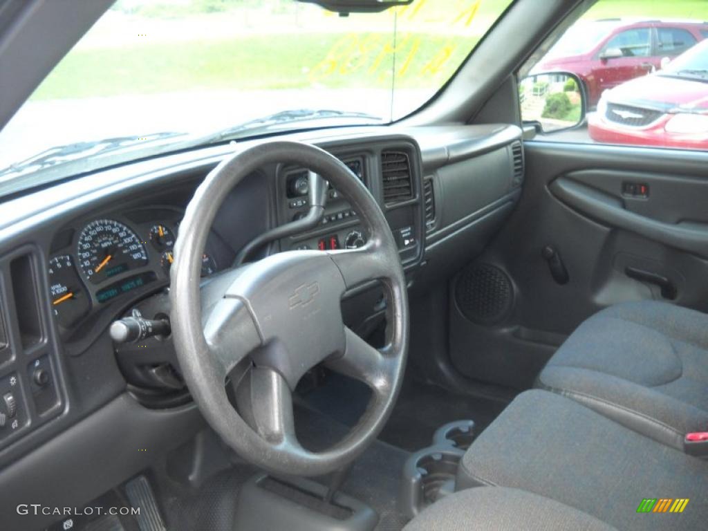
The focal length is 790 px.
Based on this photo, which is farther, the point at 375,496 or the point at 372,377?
the point at 375,496

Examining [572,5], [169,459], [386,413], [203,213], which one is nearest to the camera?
[203,213]

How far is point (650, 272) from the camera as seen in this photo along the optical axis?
2764 mm

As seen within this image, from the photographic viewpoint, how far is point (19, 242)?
123cm

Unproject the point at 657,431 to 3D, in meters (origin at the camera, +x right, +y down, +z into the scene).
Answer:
(0.64, 0.35, 1.66)

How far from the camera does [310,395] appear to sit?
8.57 feet

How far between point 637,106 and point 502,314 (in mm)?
895

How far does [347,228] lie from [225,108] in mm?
449

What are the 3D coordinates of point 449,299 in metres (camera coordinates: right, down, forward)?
(0.37, 0.13, 3.10)

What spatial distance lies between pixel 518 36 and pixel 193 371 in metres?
2.11

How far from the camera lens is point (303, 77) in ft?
7.62

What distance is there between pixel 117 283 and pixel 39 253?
244mm

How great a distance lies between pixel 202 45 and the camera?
6.28 feet

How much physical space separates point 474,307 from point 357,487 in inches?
41.1

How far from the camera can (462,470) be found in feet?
5.14

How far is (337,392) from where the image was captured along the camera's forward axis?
8.84ft

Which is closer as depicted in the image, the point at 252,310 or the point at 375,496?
the point at 252,310

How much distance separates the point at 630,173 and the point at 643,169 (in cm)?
5

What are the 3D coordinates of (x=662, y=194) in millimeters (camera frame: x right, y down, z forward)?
(1064, -245, 2730)

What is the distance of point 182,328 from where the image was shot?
114cm

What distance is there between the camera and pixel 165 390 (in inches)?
62.6

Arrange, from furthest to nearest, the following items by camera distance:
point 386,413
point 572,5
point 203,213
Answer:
1. point 572,5
2. point 386,413
3. point 203,213

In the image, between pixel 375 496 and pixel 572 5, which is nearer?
pixel 375 496
